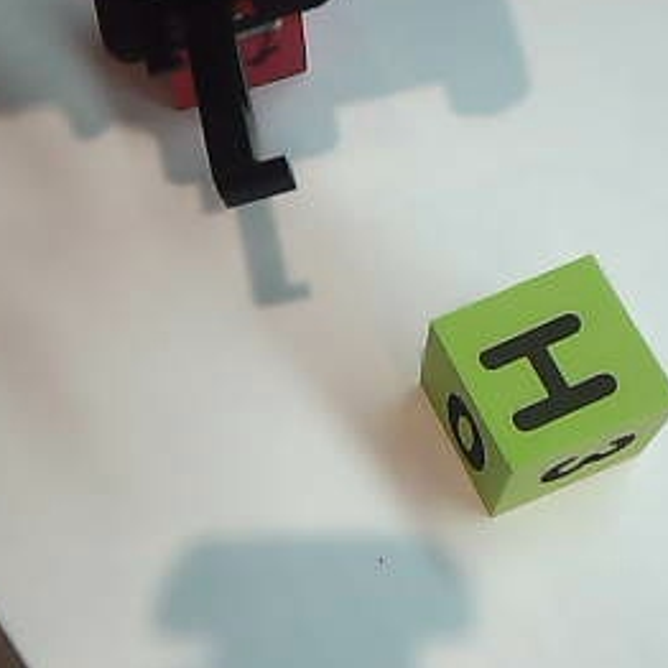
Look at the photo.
| the green block at (x=549, y=391) width | 6.4 centimeters. |
| the green block at (x=549, y=391) depth from viewpoint | 32.0 centimeters. |
